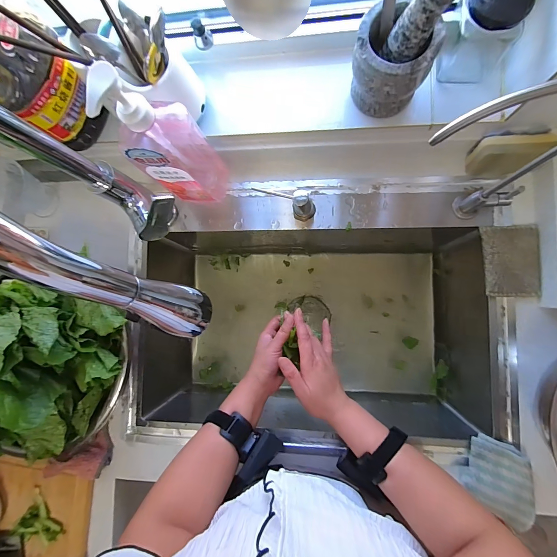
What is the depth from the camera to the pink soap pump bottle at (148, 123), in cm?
43.2
